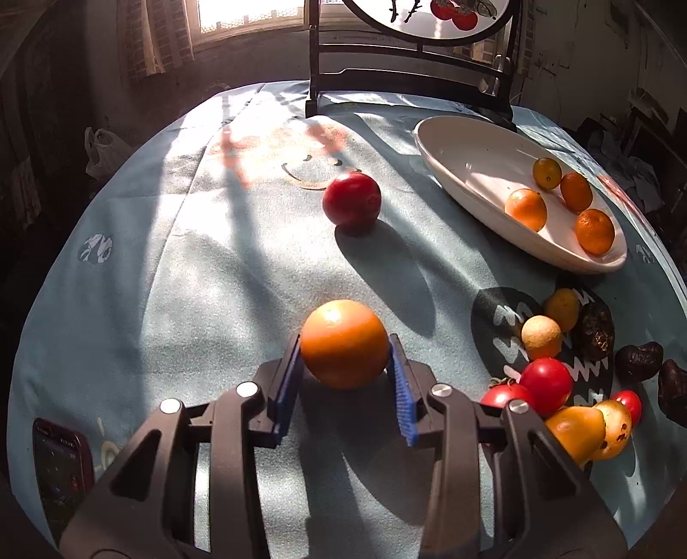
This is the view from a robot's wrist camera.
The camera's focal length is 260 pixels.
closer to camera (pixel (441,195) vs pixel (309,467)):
Pixel (309,467)
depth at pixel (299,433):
0.10 m
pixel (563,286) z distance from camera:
0.15 m
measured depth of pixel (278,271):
0.15 m
